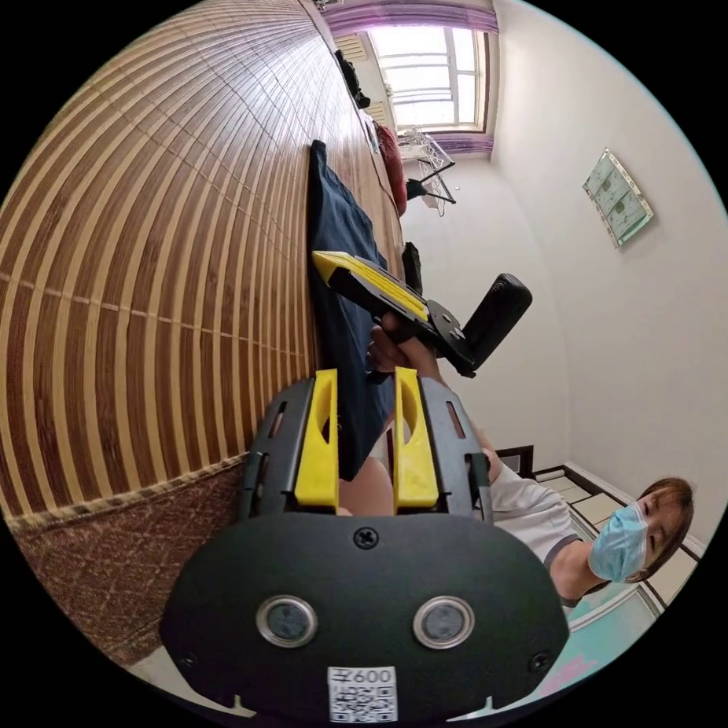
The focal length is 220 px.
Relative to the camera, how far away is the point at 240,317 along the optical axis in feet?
0.484

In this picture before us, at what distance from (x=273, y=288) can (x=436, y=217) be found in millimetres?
4489

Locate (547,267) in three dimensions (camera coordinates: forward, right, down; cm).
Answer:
(287.1, 318.6, -168.8)

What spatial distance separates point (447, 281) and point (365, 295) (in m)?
3.746

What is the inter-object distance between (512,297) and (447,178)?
507.0 cm

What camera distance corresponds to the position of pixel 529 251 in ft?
9.927

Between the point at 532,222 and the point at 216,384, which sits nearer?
the point at 216,384

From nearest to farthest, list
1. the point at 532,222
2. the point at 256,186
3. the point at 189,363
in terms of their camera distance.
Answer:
the point at 189,363 < the point at 256,186 < the point at 532,222

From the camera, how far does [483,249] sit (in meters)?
3.294

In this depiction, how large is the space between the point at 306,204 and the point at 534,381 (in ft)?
13.151

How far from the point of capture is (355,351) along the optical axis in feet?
1.132

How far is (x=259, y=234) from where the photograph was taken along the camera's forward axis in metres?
0.169

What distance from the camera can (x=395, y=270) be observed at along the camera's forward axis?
1.209 m

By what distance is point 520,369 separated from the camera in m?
3.085

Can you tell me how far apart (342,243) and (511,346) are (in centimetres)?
368.5

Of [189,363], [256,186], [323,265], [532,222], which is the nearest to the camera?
[189,363]

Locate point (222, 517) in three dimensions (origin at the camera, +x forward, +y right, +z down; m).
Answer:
(0.101, -0.088, 0.095)

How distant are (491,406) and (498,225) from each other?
3.255 m

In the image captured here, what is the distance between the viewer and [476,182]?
3291 millimetres

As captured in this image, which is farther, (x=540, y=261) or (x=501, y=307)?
(x=540, y=261)

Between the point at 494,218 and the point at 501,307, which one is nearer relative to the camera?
the point at 501,307

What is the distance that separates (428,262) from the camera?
11.732 feet

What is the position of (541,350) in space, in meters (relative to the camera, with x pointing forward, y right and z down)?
(2.981, 2.920, -0.242)
